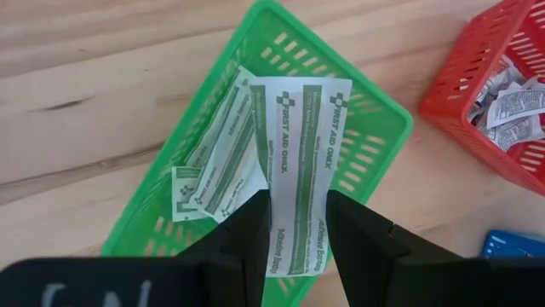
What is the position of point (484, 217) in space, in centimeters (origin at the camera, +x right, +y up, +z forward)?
(20.9, -6.2, 27.2)

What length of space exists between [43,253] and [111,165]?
0.07 meters

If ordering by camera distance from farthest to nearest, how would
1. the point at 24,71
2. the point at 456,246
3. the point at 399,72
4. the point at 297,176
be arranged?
1. the point at 456,246
2. the point at 399,72
3. the point at 24,71
4. the point at 297,176

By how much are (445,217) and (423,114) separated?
107 millimetres

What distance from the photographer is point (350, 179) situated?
0.18 metres

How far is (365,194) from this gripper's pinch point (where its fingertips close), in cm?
6.8

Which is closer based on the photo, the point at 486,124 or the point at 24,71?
the point at 24,71

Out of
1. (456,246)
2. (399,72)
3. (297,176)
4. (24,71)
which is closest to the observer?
(297,176)

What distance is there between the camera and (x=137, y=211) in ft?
0.45

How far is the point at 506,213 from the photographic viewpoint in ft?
0.92

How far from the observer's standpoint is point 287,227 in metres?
0.11

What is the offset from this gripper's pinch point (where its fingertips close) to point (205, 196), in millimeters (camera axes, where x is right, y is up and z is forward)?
(-54, -7, 66)

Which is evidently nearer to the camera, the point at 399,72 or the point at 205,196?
the point at 205,196

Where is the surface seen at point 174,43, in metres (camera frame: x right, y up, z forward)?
(-0.063, 0.071, 0.172)

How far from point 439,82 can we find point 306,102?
176mm

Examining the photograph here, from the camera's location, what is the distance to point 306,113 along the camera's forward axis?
9.5 centimetres

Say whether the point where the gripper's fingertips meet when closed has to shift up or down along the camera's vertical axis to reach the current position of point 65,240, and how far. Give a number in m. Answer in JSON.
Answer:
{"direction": "down", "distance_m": 0.036}

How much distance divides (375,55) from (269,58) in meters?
0.09

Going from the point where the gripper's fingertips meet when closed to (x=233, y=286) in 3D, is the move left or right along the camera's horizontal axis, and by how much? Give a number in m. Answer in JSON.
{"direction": "left", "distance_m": 0.018}

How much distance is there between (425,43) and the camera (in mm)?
217

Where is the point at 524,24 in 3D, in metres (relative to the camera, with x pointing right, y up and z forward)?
(0.190, 0.100, 0.209)

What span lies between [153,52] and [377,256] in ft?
0.56

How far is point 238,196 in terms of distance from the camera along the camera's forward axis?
17.9 cm

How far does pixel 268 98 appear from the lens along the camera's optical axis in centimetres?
9.2

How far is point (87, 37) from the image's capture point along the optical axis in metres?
0.16

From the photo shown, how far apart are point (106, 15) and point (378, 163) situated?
0.18 meters

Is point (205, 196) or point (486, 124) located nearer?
point (205, 196)
